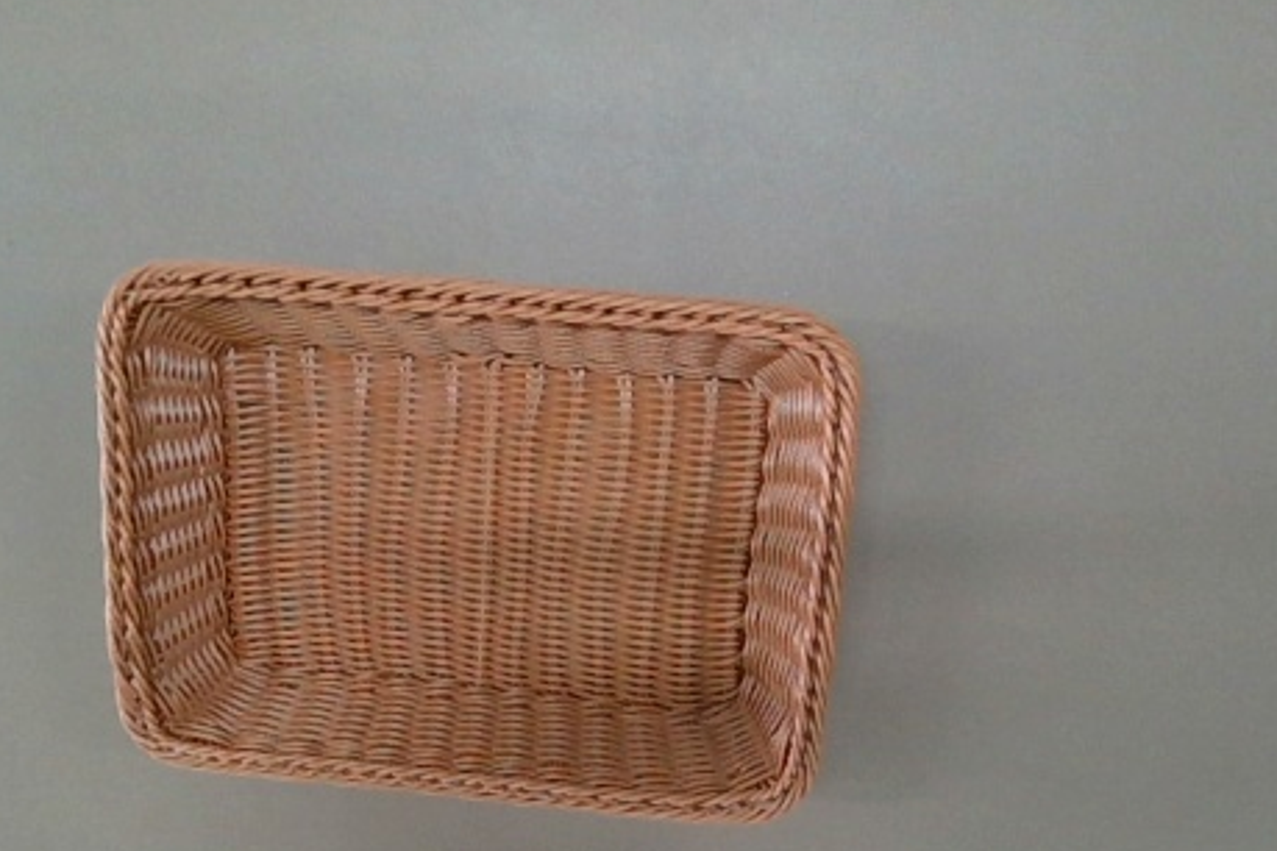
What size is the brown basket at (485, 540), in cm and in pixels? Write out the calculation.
Actual span ≈ 32.9 cm
Edges: (106, 512), (838, 572)
Apparent span = √((838 - 106)² + (572 - 512)²) = 734 px
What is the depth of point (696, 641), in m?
0.563
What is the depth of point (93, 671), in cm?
58.6
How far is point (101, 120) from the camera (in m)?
0.517
